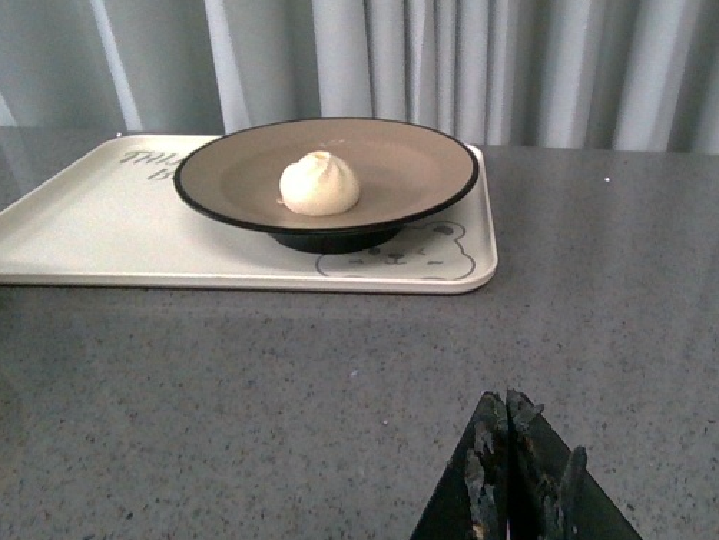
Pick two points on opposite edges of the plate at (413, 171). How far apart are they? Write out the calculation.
Physical span: about 21.0 cm
Edges: (178, 191), (474, 180)
Apparent span = sqrt((474 - 178)^2 + (191 - 180)^2) = 296 px
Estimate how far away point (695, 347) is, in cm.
34.5
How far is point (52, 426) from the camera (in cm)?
28.1
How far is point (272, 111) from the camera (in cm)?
64.1
